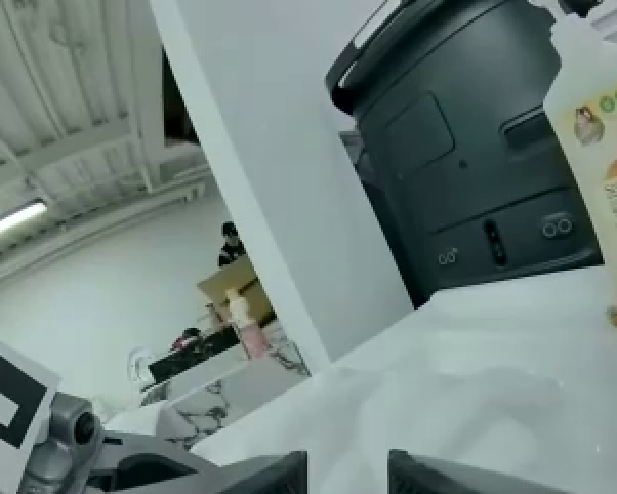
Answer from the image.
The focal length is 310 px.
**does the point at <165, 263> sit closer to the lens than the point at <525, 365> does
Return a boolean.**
False

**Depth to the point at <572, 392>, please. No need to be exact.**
Measured from the camera, the point at <572, 392> is 20 centimeters away.

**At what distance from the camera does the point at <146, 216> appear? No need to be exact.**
The distance from the camera to the point at <146, 216> is 393 centimeters.

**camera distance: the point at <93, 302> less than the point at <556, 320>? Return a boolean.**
False

